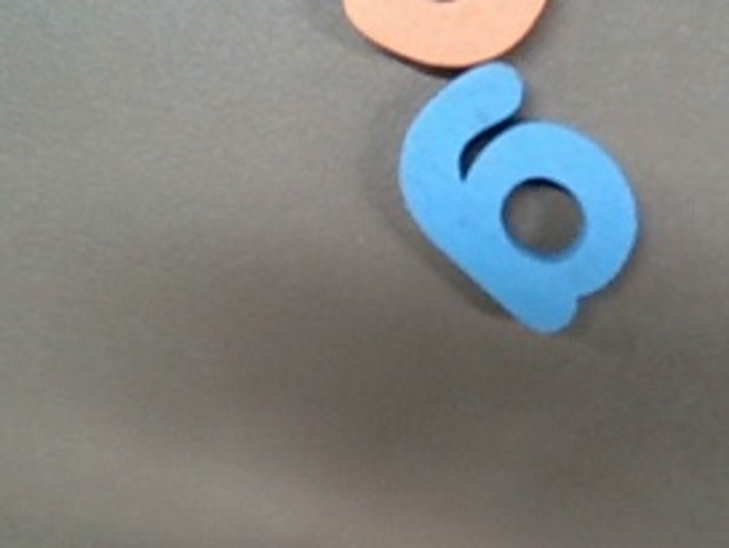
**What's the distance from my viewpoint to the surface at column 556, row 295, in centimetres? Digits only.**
13.6

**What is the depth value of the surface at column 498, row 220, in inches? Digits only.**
5.3

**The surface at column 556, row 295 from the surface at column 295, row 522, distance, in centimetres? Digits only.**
5.2

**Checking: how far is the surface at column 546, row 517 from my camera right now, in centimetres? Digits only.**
14.9

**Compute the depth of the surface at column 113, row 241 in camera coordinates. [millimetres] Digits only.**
148

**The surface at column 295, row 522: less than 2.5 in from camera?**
No.

